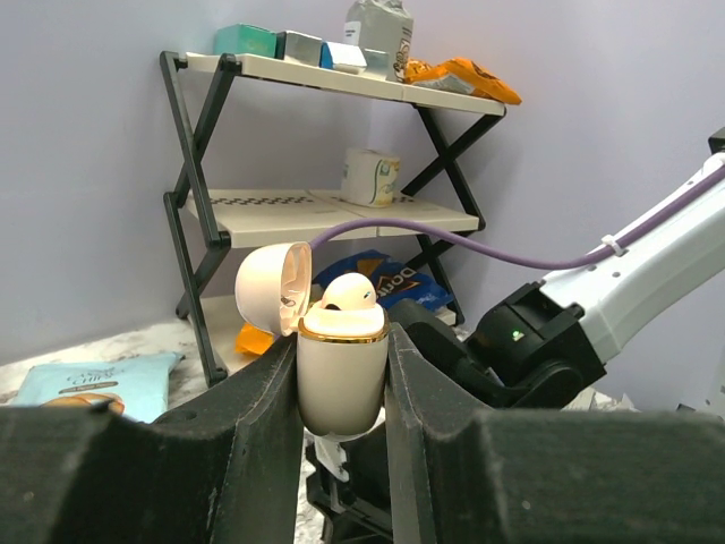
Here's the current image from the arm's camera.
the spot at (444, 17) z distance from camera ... 86.7 cm.
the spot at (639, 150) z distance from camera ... 70.5 cm.
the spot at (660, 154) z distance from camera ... 68.7 cm.
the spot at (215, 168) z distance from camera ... 75.2 cm.
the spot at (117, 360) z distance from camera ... 65.6 cm.
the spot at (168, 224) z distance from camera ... 73.3 cm.
